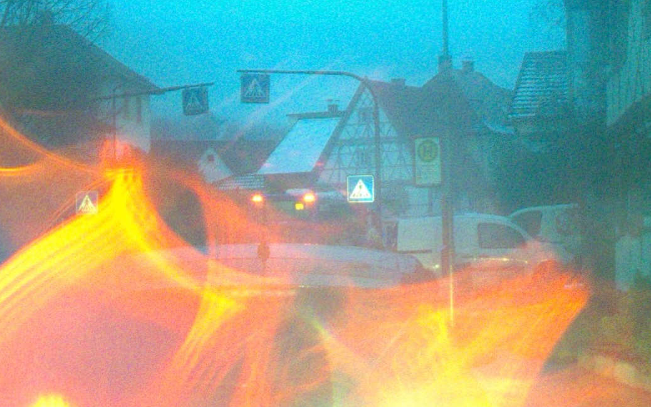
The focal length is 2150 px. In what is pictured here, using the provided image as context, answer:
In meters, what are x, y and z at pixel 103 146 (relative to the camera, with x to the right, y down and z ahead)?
(-7.27, -1.84, 70.14)

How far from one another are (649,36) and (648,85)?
2.37 ft

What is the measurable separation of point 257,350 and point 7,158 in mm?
55587

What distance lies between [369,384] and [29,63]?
40.0m

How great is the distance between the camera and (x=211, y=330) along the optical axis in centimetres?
646

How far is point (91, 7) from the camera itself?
4760cm

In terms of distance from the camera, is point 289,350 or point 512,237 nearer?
point 289,350

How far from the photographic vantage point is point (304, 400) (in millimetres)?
6439

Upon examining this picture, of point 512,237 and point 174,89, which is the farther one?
point 174,89

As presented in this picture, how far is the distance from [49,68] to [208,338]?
3965 cm

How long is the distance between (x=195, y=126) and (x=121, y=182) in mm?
3064

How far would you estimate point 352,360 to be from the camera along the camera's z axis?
21.2ft

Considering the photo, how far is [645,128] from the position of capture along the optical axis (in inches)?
1133

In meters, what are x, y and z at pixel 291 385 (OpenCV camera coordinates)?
(-0.10, 0.54, 6.40)

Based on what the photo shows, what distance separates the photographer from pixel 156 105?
70314 millimetres

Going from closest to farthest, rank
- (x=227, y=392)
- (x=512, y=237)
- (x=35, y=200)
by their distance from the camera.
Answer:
1. (x=227, y=392)
2. (x=512, y=237)
3. (x=35, y=200)

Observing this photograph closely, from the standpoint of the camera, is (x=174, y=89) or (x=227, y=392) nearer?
(x=227, y=392)

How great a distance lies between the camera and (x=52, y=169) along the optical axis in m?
70.1

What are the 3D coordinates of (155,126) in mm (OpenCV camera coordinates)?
(-5571, -2511, 70353)

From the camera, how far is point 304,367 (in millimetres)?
6432

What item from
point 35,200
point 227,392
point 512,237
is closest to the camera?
point 227,392

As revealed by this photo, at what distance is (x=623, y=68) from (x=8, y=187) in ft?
105

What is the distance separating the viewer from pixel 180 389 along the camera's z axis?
21.1 ft
